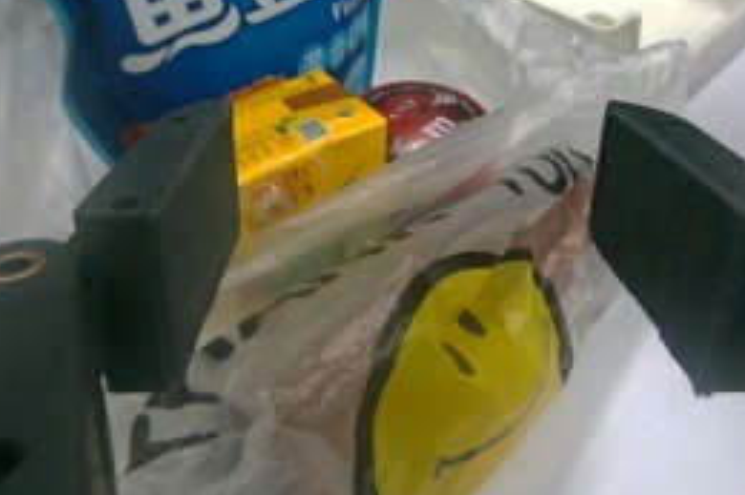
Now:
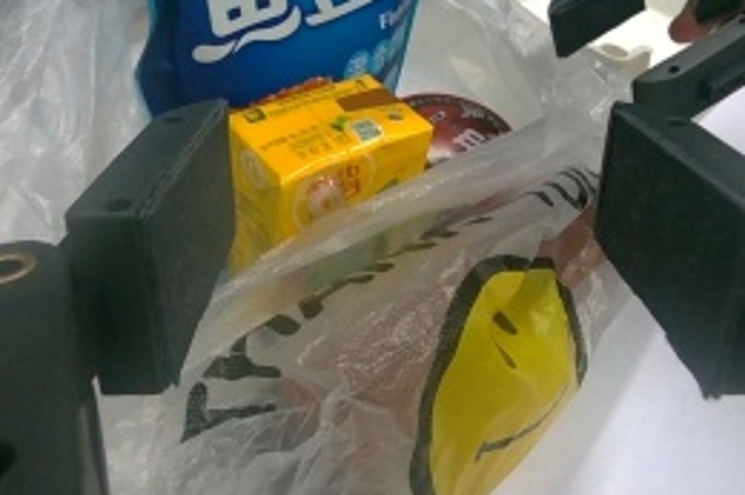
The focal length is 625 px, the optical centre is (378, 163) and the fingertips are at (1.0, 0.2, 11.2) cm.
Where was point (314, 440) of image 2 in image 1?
[239, 472]
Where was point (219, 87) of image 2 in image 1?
[158, 97]
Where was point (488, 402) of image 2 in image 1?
[442, 414]
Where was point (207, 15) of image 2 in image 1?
[131, 24]
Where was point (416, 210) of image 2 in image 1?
[368, 212]
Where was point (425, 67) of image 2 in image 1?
[401, 53]
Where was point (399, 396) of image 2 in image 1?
[330, 419]
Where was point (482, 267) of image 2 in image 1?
[433, 270]
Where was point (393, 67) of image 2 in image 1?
[361, 56]
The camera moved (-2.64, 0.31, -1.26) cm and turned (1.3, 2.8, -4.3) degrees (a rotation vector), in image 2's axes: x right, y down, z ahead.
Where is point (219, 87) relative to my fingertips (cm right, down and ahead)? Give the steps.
In image 1: (158, 97)
Lens distortion: small
Corrected for the turn = (158, 97) rotated by (-1.3, -2.8, 4.3) degrees = (129, 92)
Disparity in x = 129 − 219 = -90 px
Pixels from centre = 129 − 378 = -249 px
Depth = (focal length × move right − pixels from centre × move ahead) ÷ disparity = (625 × (-2.64) − (-249) × (-1.26)) ÷ (-90) = (-1650 − 313.74) ÷ (-90) = -1963.74 ÷ (-90) = 21.8 cm
Right of the camera = (x − centre x) × depth ÷ focal length = (219 − 378) × 21.8 ÷ 625 = -5.5 cm
Down from the camera = (y − centre y) × depth ÷ focal length = (87 − 163) × 21.8 ÷ 625 = -2.7 cm
From the fingertips = (right, down, depth) − fingertips = (-5.5, -2.7, 21.8) − (1.0, 0.2, 11.2) = (-6.5, -2.9, 10.6) cm
If I closed now, would that point be between the fingertips? no
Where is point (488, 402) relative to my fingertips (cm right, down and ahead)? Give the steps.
In image 1: (442, 414)
Lens distortion: small
Corrected for the turn = (442, 414) rotated by (-1.3, -2.8, 4.3) degrees = (392, 433)
Disparity in x = 392 − 488 = -96 px
Pixels from centre = 392 − 378 = 14 px
Depth = (focal length × move right − pixels from centre × move ahead) ÷ disparity = (625 × (-2.64) − 14 × (-1.26)) ÷ (-96) = (-1650 − (-17.64)) ÷ (-96) = -1632.36 ÷ (-96) = 17.0 cm
Right of the camera = (x − centre x) × depth ÷ focal length = (488 − 378) × 17.0 ÷ 625 = 3.0 cm
Down from the camera = (y − centre y) × depth ÷ focal length = (402 − 163) × 17.0 ÷ 625 = 6.5 cm
From the fingertips = (right, down, depth) − fingertips = (3.0, 6.5, 17.0) − (1.0, 0.2, 11.2) = (2.0, 6.3, 5.8) cm
If I closed now, would that point be between the fingertips? no
